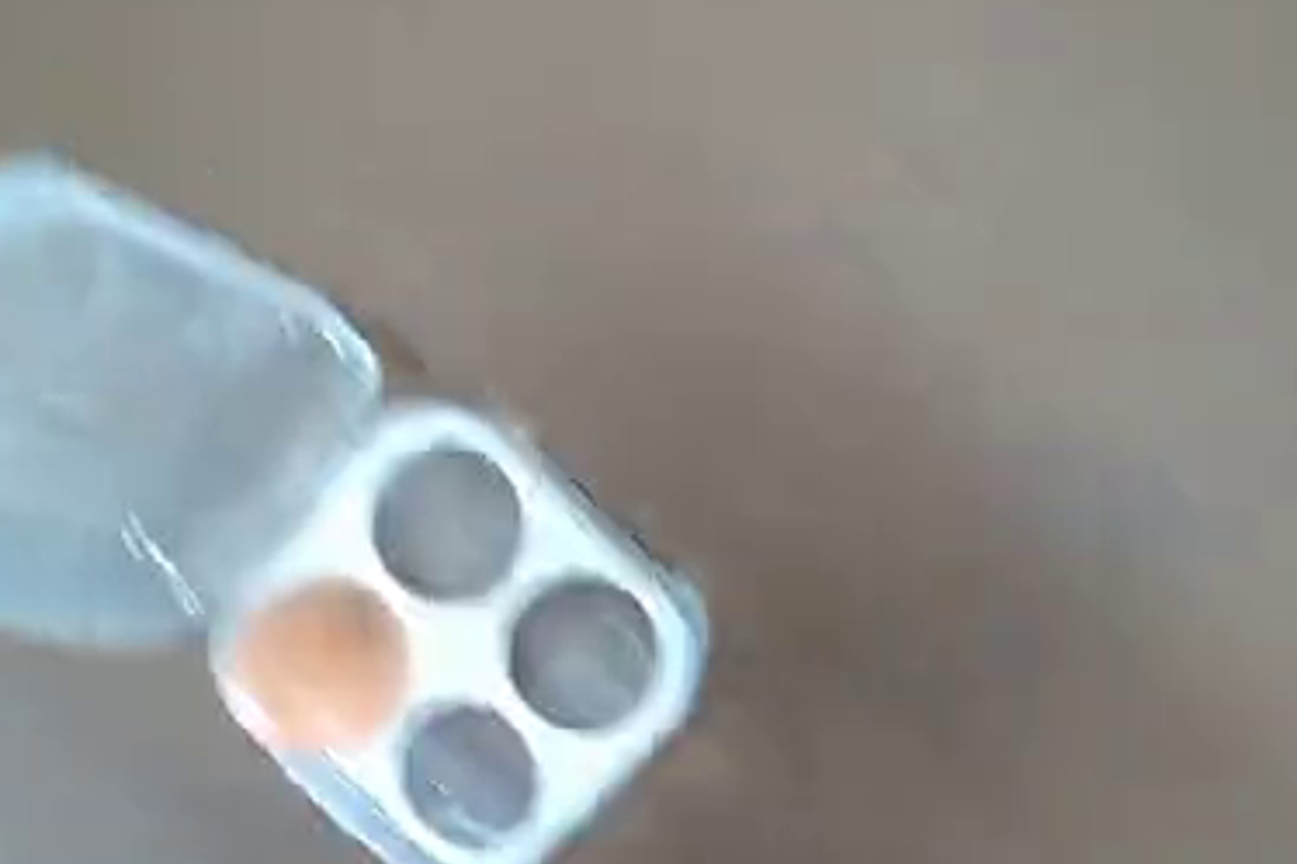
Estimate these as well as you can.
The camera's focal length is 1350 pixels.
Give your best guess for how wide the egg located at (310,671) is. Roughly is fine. 2 in
